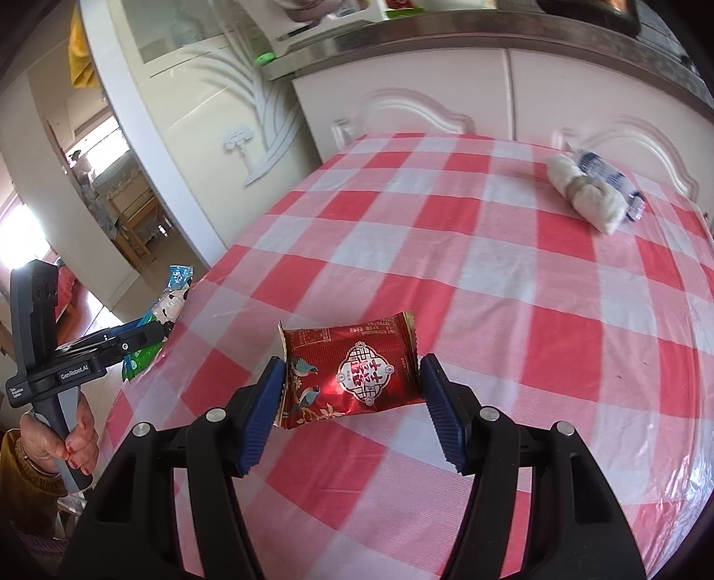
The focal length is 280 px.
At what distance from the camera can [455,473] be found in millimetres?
107

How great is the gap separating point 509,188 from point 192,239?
501 millimetres

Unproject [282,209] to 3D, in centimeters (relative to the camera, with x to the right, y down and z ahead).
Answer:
(-9.1, -10.4, 33.1)

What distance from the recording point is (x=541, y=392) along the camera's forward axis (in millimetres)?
117

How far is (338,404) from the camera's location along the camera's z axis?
109mm

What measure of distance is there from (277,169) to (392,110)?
31.0cm

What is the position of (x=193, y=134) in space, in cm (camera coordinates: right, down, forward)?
(-30.5, -29.7, 39.2)

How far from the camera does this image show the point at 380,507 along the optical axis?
10.6 centimetres

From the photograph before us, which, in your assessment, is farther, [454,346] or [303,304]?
[303,304]

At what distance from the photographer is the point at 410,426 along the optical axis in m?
0.132

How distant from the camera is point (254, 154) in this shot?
0.519 meters

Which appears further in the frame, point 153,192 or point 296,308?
point 153,192

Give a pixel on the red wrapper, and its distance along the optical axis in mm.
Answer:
(348,370), 114 mm

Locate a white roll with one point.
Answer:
(585, 196)

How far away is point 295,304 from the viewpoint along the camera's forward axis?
21.5 cm

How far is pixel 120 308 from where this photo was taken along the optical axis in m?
1.590

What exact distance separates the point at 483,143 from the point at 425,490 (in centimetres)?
39.9

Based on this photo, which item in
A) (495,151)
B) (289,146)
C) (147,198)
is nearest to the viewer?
(495,151)

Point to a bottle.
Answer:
[607, 176]

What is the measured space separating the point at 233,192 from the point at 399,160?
365 mm
